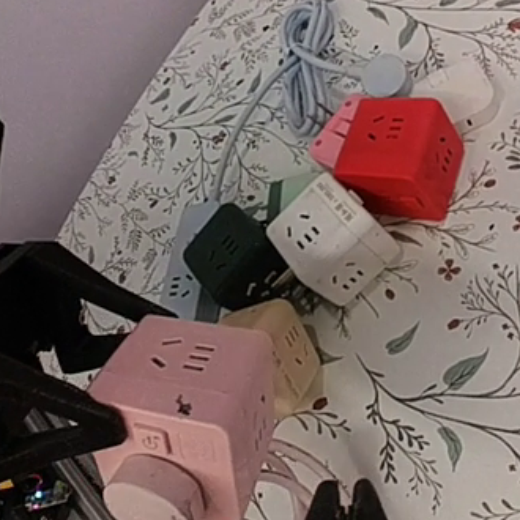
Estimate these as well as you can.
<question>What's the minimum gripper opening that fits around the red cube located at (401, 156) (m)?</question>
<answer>About 0.079 metres.</answer>
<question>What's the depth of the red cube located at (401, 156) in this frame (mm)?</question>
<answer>The depth is 316 millimetres.</answer>
